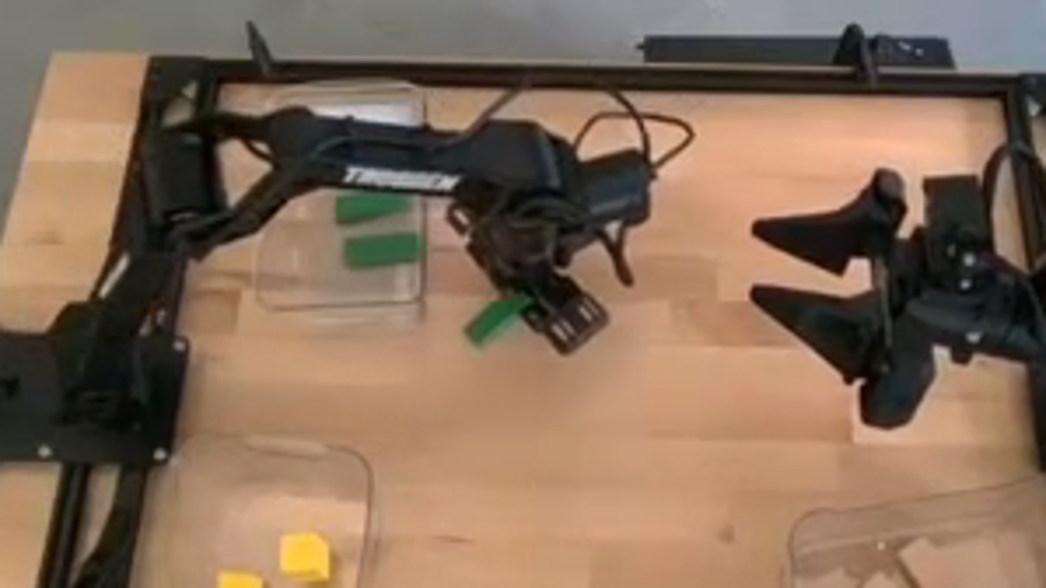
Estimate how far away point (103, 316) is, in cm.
85.8
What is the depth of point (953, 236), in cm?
62.9
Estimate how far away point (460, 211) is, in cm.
103.0
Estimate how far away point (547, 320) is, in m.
0.98
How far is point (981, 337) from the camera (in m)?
0.67
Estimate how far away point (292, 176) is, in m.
0.74
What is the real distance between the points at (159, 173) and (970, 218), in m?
0.51
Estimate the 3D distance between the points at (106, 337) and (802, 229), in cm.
54.8
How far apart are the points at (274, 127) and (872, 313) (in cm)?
40.6
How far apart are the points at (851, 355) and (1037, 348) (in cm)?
11.6
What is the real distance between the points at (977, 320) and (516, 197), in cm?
34.6
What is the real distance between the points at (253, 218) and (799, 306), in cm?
36.3
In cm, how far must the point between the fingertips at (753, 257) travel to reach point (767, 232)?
3.1
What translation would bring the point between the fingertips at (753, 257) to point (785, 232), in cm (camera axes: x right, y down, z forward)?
2.4, -1.6, 2.3
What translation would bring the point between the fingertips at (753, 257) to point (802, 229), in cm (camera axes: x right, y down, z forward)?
3.4, -1.8, 2.1
